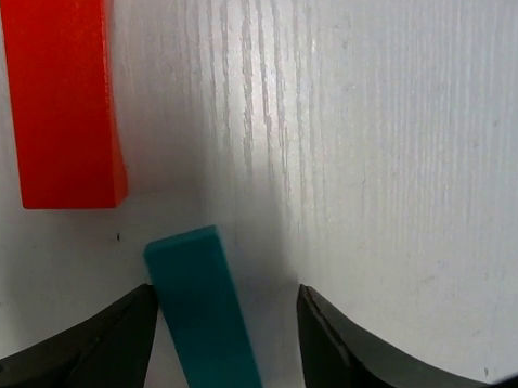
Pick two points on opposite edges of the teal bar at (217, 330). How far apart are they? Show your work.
Real span ≈ 2.5 cm
Edges: (174, 344), (243, 322)
Span in pixels = √((243 − 174)² + (344 − 322)²) = 72 px
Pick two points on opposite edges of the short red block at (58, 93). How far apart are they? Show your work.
Real span ≈ 2.5 cm
Edges: (10, 97), (111, 90)
Span in pixels = √((111 − 10)² + (97 − 90)²) = 101 px
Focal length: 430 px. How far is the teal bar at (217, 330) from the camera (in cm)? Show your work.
Depth = focal length × real span ÷ span in pixels = 430 × 2.5 ÷ 72 = 14.9 cm
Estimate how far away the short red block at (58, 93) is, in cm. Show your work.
Depth = focal length × real span ÷ span in pixels = 430 × 2.5 ÷ 101 = 10.6 cm
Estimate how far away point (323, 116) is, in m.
0.141
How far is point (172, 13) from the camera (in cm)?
12.8
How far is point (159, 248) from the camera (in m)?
0.138
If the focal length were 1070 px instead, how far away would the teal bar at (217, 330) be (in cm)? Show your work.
Depth = focal length × real span ÷ span in pixels = 1070 × 2.5 ÷ 72 = 37.2 cm
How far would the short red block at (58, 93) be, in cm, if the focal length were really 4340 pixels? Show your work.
Depth = focal length × real span ÷ span in pixels = 4340 × 2.5 ÷ 101 = 107.4 cm
